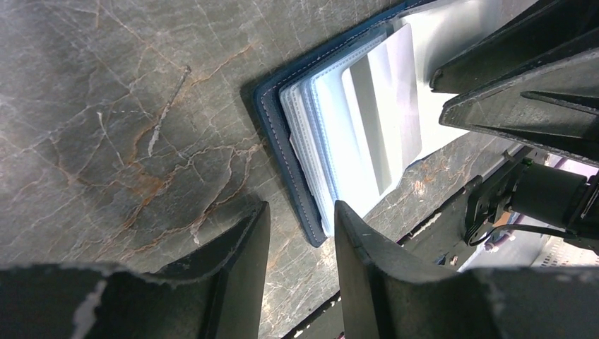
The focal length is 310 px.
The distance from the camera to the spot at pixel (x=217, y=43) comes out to four inches.
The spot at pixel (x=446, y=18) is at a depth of seven inches.
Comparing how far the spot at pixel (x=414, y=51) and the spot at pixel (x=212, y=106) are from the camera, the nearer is the spot at pixel (x=212, y=106).
